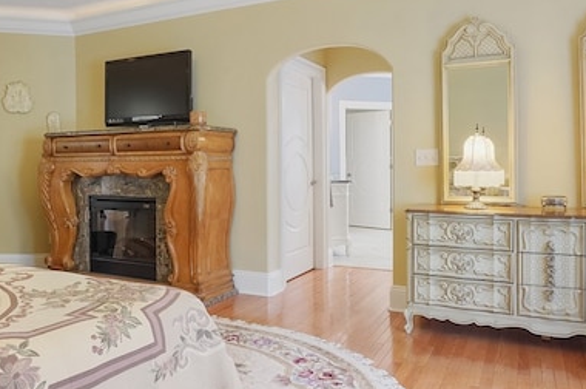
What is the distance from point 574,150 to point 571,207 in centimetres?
37

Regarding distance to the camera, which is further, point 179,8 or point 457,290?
point 179,8

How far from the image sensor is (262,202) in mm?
4355

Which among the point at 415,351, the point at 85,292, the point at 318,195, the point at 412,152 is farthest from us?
the point at 318,195

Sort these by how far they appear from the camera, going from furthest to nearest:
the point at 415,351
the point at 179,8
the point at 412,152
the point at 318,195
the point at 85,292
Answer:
1. the point at 318,195
2. the point at 179,8
3. the point at 412,152
4. the point at 415,351
5. the point at 85,292

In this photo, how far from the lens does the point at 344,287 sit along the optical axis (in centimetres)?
467

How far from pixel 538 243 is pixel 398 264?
3.51 feet

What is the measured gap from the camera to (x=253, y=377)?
2629 millimetres

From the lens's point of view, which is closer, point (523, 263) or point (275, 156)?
point (523, 263)

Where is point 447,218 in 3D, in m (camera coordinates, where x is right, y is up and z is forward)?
(0.98, -0.15, 3.31)

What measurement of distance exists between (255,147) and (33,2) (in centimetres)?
268

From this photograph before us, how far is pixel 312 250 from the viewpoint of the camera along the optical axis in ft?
18.0

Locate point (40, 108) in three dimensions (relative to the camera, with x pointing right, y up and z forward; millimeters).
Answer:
(-2703, 916, 5139)

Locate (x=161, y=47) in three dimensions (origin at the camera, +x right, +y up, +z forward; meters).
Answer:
(-1.28, 1.43, 4.71)

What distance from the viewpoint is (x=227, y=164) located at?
14.3ft

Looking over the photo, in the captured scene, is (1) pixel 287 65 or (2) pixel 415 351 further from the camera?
(1) pixel 287 65

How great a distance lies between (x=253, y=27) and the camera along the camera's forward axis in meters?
4.30

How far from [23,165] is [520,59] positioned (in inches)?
187

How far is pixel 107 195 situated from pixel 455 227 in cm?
304

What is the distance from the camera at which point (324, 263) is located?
552cm

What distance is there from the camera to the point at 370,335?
3.35 m

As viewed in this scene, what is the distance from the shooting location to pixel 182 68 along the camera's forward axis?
14.5ft

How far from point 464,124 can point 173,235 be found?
2377 mm
